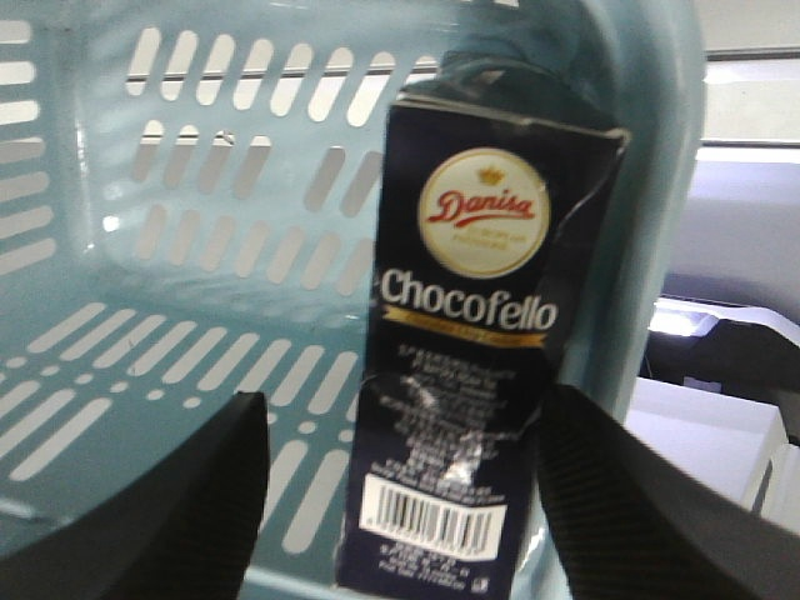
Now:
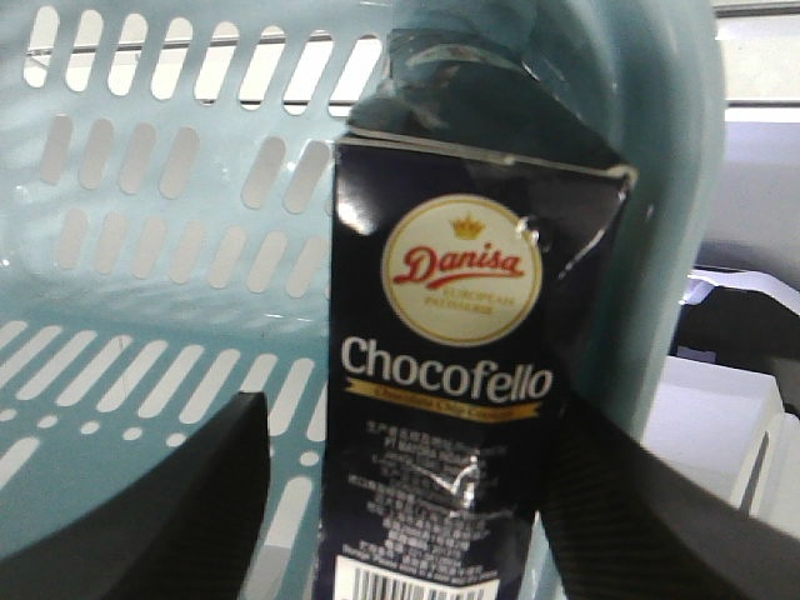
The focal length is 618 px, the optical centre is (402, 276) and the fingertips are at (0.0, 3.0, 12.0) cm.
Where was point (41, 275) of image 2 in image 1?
[121, 264]
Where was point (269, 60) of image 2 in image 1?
[337, 78]
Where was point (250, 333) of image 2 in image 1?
[301, 326]
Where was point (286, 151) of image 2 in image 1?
[346, 160]
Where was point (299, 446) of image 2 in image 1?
[339, 424]
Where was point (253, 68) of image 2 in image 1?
[322, 83]
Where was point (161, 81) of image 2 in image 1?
[242, 94]
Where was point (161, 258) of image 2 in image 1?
[228, 253]
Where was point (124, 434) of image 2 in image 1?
[185, 402]
